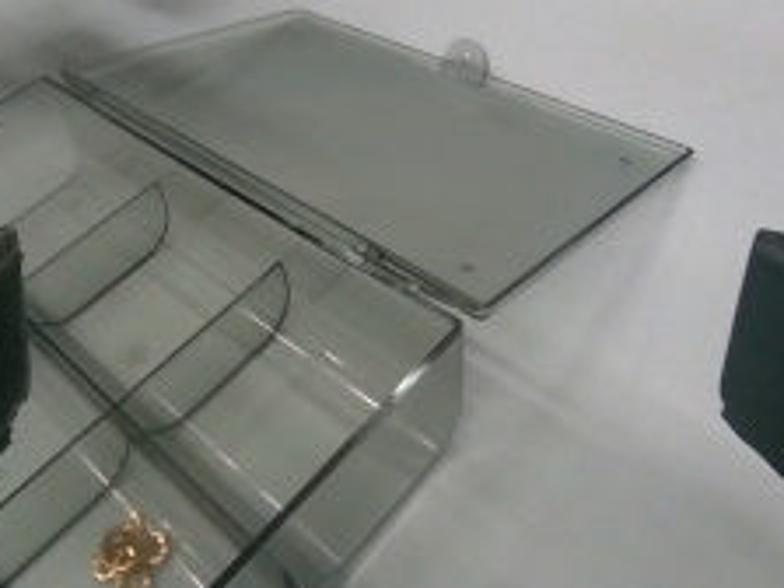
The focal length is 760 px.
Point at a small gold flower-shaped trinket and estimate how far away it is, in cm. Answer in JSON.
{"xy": [127, 551], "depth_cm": 18.6}
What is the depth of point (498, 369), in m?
0.20
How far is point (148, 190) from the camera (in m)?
0.25
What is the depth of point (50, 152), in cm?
30.5
